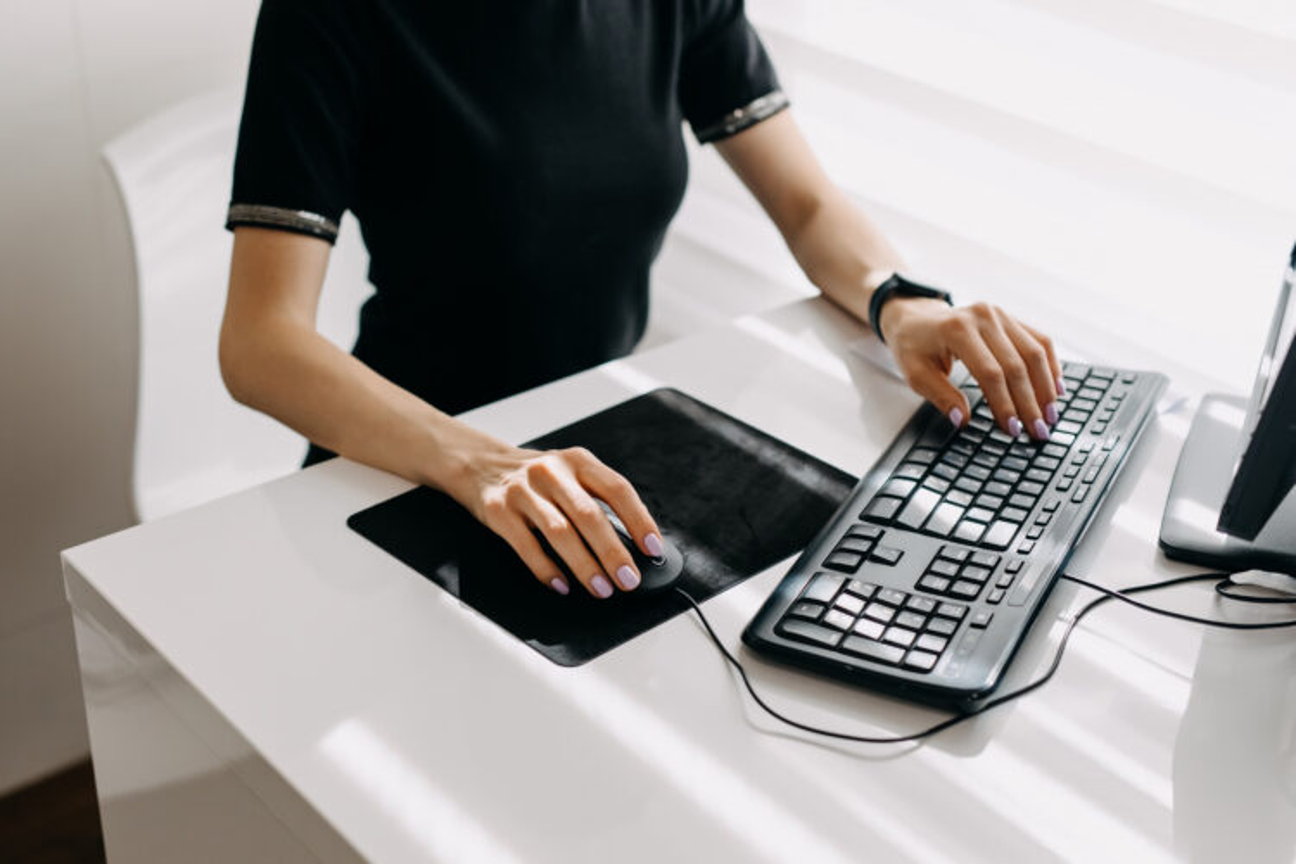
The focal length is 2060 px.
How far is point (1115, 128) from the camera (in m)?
2.05
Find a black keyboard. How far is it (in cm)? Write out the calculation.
Location: (954, 543)
Edges: (799, 664), (1155, 374)
Span in pixels = √((1155 − 799)² + (664 − 374)²) = 459 px
Actual span ≈ 33.9 cm
Depth = focal length × actual span / span in pixels = 2060 × 33.9 / 459 = 152.1 cm
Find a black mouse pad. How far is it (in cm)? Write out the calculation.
Location: (673, 479)
Edges: (420, 572), (849, 476)
Span in pixels = √((849 − 420)² + (572 − 476)²) = 440 px
Actual span ≈ 33.7 cm
Depth = focal length × actual span / span in pixels = 2060 × 33.7 / 440 = 157.8 cm
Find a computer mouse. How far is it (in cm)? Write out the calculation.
Location: (648, 564)
Edges: (600, 501), (673, 584)
Span in pixels = √((673 − 600)² + (584 − 501)²) = 111 px
Actual span ≈ 8.0 cm
Depth = focal length × actual span / span in pixels = 2060 × 8.0 / 111 = 148.5 cm
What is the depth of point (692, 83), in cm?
204.0
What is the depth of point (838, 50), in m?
2.33
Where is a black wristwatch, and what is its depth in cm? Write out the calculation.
Location: (899, 291)
Edges: (870, 308), (946, 291)
Span in pixels = √((946 − 870)² + (308 − 291)²) = 78 px
Actual span ≈ 7.0 cm
Depth = focal length × actual span / span in pixels = 2060 × 7.0 / 78 = 184.9 cm
